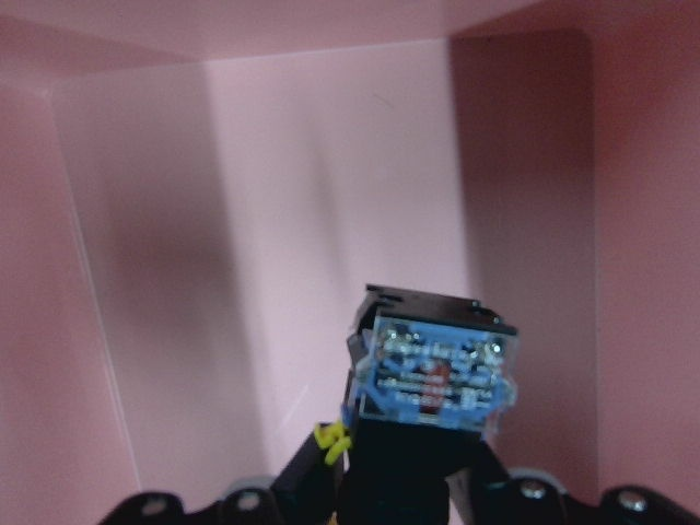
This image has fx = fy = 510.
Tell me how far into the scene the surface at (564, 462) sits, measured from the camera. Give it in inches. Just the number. 9.8
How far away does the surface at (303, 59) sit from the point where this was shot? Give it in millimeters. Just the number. 200
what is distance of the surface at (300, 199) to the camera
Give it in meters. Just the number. 0.210
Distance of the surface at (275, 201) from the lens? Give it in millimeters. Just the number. 209
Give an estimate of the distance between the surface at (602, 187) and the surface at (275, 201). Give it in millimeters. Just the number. 142
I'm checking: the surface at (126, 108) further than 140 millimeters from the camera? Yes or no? yes
